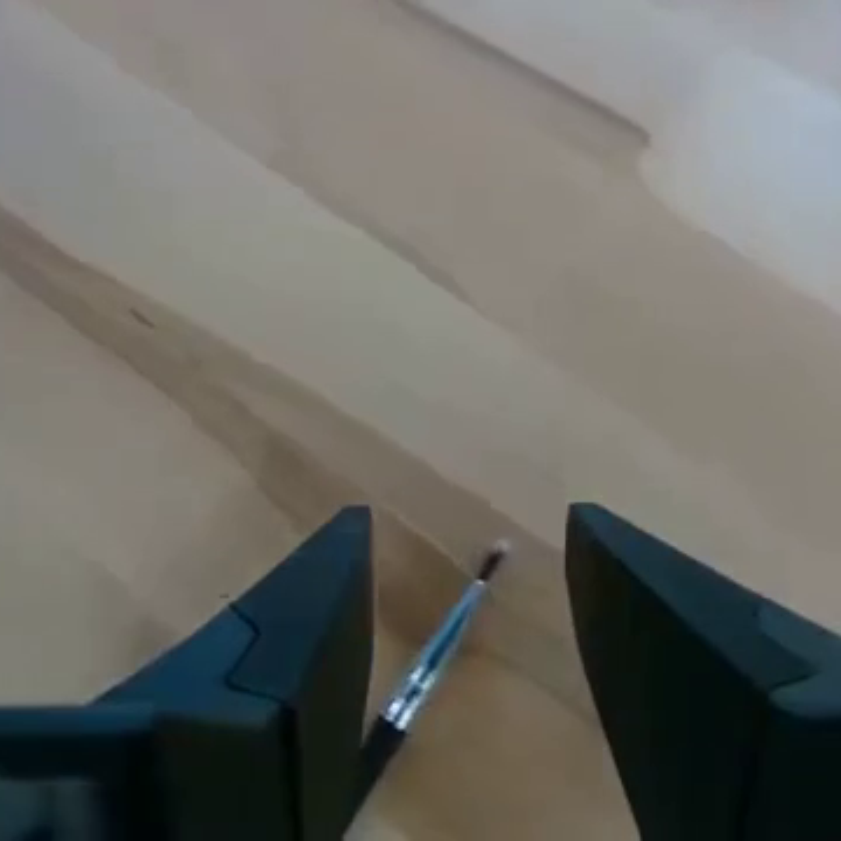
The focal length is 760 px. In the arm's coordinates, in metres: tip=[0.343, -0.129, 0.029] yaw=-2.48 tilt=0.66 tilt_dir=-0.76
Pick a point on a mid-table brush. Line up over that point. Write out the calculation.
Mid-table brush: at (428, 666)
Spot straight below the gripper: (488, 568)
Offset right in the image: about -0.012 m
Offset up in the image: about -0.019 m
Image right, in the arm's axes = (cos(yaw), sin(yaw)) = (cos(-2.48), sin(-2.48)) = (-0.789, -0.614)
Image up, in the arm's axes = (-sin(yaw), cos(yaw)) = (0.614, -0.789)
Move = offset right * image right + offset up * image up = -0.012 * (-0.789, -0.614) + (-0.019) * (0.614, -0.789) = (-0.002, 0.022) m
Goal = tip + move = (0.343, -0.129) + (-0.002, 0.022) = (0.341, -0.107) m
Length of the move = sqrt((-0.002)^2 + 0.022^2) = 0.022 m
Already lined up (within 0.02 m)? 0.022 >= 0.02, so no
